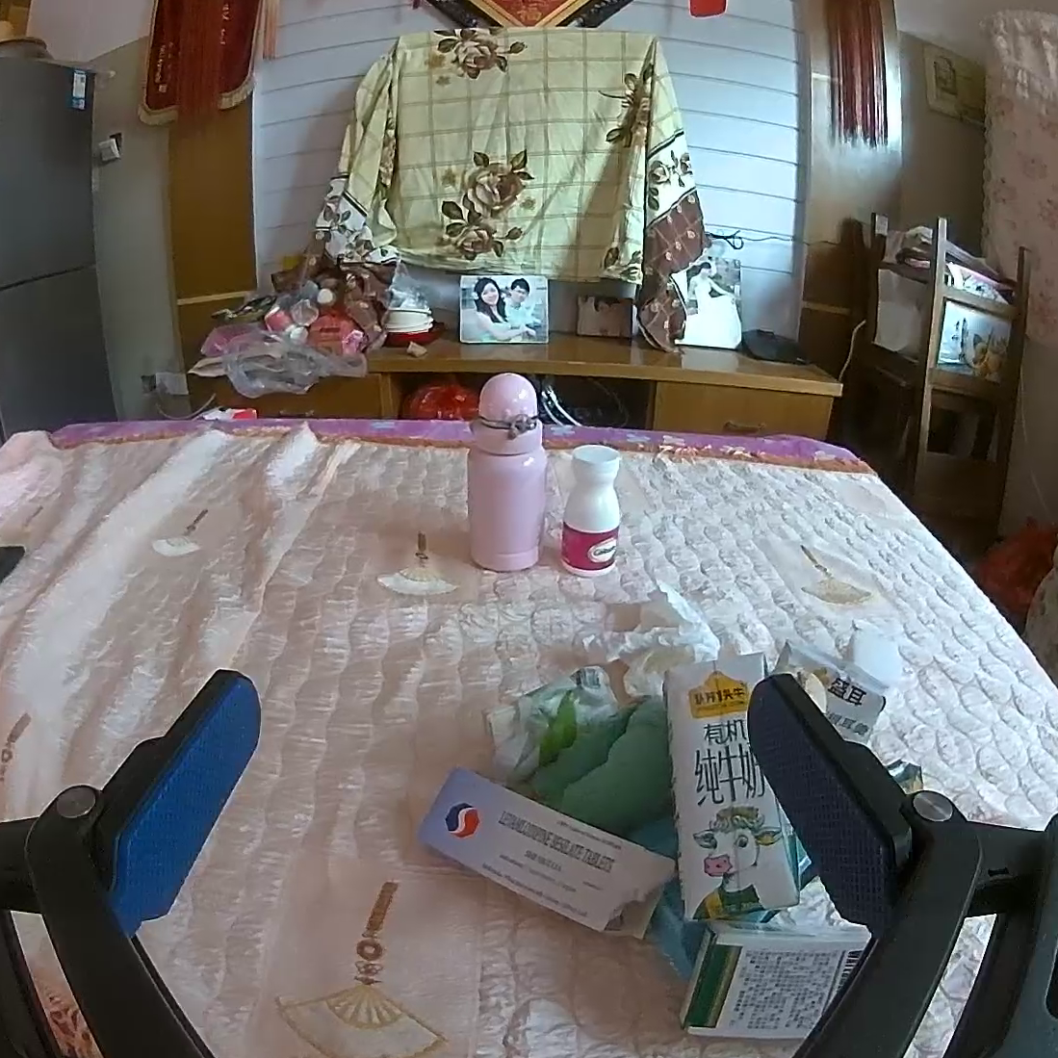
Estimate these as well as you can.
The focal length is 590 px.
Prompt: The cabinet @ <609, 372> is how far from the quilted table @ <221, 585> in centimetres?
Response: 123.3 cm

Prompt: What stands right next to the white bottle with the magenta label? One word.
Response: Flask

Prompt: How far is the pink bottle @ <507, 475> located from the green-white box @ <767, 973> in centimetres?
Response: 39.6 cm

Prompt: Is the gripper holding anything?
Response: No, the gripper's jaws are open and empty.

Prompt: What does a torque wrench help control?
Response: How tightly a fastener is turned

Prompt: Estimate depth: the white pill bottle @ <593, 526>. [centimetres]
Response: 49.6 cm

Prompt: how wide the pink bottle @ <507, 475> is in centimetres?
Response: 6.6 cm

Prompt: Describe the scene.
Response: A gripper with blue pads reaches over a pale quilted cover holding two bottles and a pile of cartons, boxes and crumpled wrappers. Behind it is a wooden cabinet with photos and clutter on top, and a floral cloth draped above. A grey fridge stands on the left and a wooden chair on the right.

